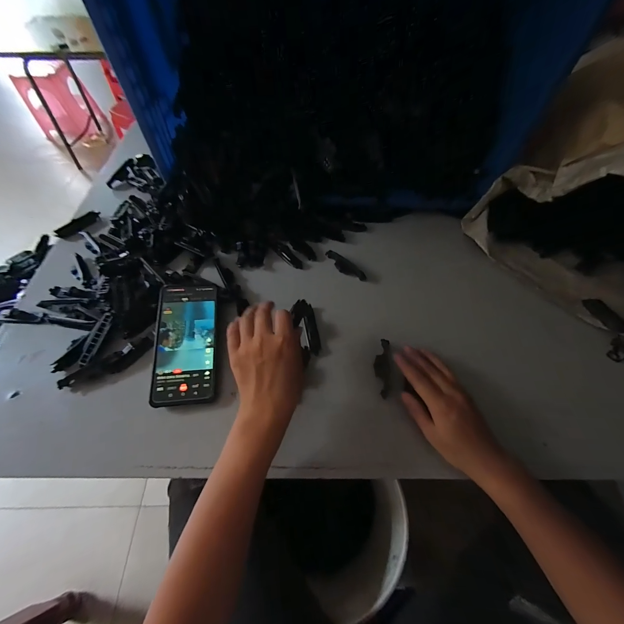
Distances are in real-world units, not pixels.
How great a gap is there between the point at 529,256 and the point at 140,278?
0.664 m

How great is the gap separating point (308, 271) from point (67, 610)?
3.151 feet

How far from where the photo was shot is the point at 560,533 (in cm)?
25.5

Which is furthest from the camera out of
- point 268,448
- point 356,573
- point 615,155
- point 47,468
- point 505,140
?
point 356,573

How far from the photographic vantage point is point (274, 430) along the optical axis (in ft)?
0.892

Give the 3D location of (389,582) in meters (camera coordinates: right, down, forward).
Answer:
(0.122, 0.426, 0.428)

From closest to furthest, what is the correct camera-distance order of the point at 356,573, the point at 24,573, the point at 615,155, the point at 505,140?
the point at 615,155 → the point at 505,140 → the point at 356,573 → the point at 24,573

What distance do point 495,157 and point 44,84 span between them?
2179 millimetres

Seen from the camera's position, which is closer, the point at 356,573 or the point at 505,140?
the point at 505,140

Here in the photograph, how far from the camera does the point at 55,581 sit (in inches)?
29.91

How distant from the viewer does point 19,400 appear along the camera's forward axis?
1.164 ft

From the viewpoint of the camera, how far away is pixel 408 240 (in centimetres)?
51.9

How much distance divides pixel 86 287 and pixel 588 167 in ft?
2.556

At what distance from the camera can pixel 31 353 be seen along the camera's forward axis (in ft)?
1.266

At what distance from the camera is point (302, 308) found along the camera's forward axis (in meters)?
0.364

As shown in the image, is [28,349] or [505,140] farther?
[505,140]

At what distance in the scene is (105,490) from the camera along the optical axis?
0.973 meters

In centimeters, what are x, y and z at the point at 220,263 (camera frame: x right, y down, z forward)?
(-15.6, -8.2, 46.4)

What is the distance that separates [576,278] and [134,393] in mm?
703

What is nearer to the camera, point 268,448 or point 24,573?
point 268,448

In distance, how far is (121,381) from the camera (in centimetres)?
36.8

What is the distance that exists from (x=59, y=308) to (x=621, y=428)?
846mm

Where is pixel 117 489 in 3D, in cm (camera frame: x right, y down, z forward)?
(-71.2, 64.9, 99.6)
